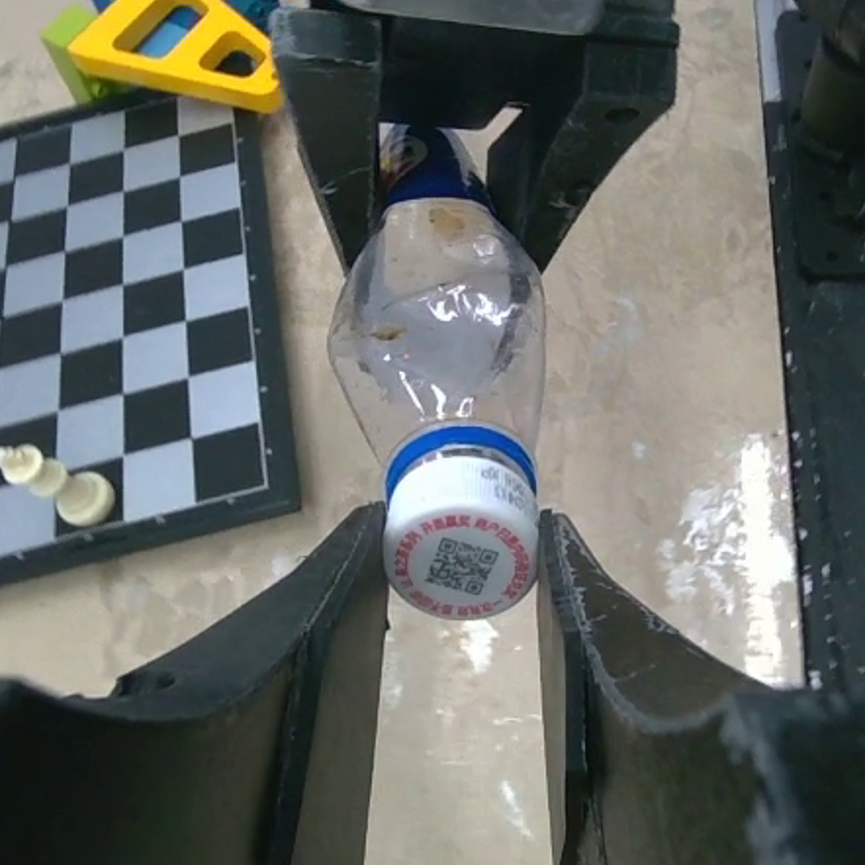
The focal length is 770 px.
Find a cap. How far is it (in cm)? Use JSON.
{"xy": [462, 513], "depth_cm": 13.5}
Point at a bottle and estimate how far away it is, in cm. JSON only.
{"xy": [437, 327], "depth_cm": 16.7}
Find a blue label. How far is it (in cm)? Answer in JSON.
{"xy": [427, 165], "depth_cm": 21.9}
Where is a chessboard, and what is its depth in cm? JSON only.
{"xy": [96, 327], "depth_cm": 41.6}
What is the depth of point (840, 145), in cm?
40.9
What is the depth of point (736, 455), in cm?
36.7
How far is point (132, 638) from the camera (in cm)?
36.0
